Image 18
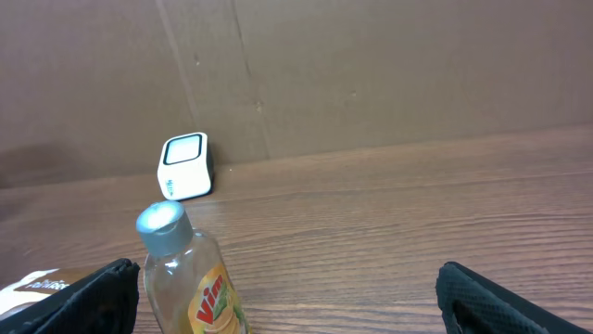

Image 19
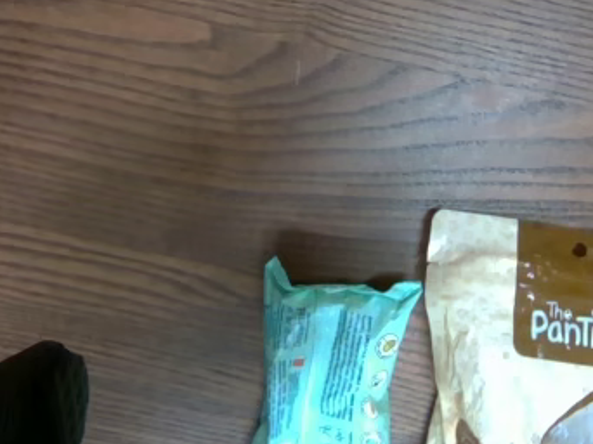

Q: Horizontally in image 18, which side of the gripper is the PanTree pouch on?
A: left
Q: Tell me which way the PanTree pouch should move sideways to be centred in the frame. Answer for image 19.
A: left
